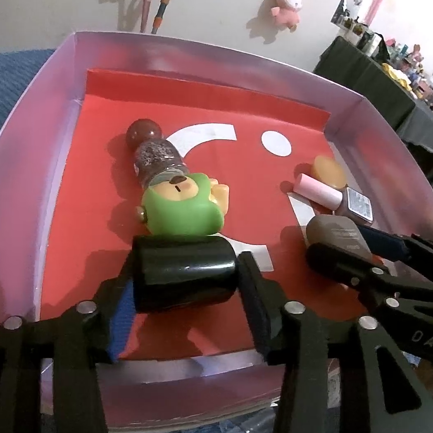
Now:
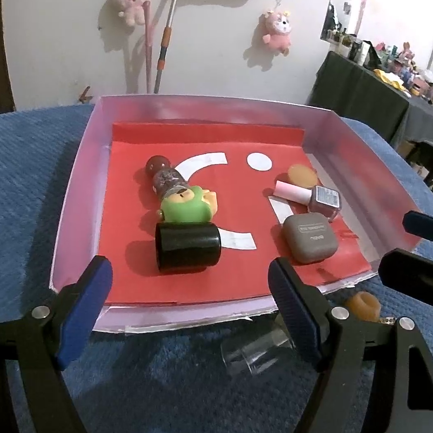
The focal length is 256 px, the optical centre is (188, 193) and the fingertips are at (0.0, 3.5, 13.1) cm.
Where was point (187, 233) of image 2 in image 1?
[186, 256]
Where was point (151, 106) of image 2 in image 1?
[142, 52]
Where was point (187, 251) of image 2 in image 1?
[184, 285]
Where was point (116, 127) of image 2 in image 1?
[91, 74]
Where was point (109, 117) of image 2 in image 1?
[83, 61]
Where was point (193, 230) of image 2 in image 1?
[196, 252]
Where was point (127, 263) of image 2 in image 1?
[86, 287]
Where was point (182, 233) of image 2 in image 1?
[177, 255]
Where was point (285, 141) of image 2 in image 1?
[306, 122]
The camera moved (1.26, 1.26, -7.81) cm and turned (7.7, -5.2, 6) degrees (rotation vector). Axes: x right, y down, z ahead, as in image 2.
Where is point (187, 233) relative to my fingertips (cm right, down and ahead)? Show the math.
Same point in image 1: (186, 256)
Lens distortion: small
With the camera's turn undone = (186, 256) rotated by (-7.7, 5.2, -6) degrees = (218, 293)
Disparity in y = 293 - 233 = 60 px
Pixels from centre = 293 - 193 = 100 px
Depth = (focal length * move down - pixels from centre * move ahead) / disparity = (256 * 1.26 - 100 * (-7.81)) / 60 = (322.56 - (-781)) / 60 = 1103.56 / 60 = 18.4 cm
Right of the camera = (x - centre x) * depth / focal length = (187 - 188) * 18.4 / 256 = -0.1 cm
Down from the camera = (y - centre y) * depth / focal length = (233 - 193) * 18.4 / 256 = 2.9 cm
From the fingertips = (right, down, depth) - fingertips = (-0.1, 2.9, 18.4) - (0.0, 3.5, 13.1) = (-0.1, -0.6, 5.3) cm
Between the fingers? no
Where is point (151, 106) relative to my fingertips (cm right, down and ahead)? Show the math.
Same point in image 1: (142, 52)
Lens distortion: too large to triangulate
Estimated depth ≈ 27.5 cm
Right of the camera ≈ -4.1 cm
Down from the camera ≈ -9.9 cm
From the fingertips = (right, down, depth) - fingertips = (-4.1, -9.9, 27.5) - (0.0, 3.5, 13.1) = (-4.1, -13.4, 14.4) cm
Between the fingers? no
